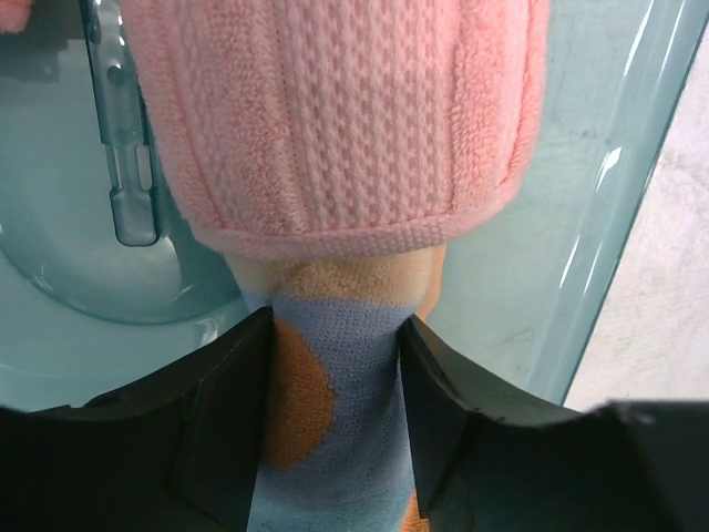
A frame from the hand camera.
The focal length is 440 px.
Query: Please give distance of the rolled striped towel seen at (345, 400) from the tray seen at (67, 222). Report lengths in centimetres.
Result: around 11.4 cm
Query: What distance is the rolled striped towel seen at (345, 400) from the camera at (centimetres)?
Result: around 12.1 cm
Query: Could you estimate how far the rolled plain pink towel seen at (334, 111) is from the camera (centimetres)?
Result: around 8.7 cm
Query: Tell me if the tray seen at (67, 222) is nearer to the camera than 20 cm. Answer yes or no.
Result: yes
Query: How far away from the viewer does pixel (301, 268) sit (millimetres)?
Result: around 109 mm
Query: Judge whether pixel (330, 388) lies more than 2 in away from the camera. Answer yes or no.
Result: yes
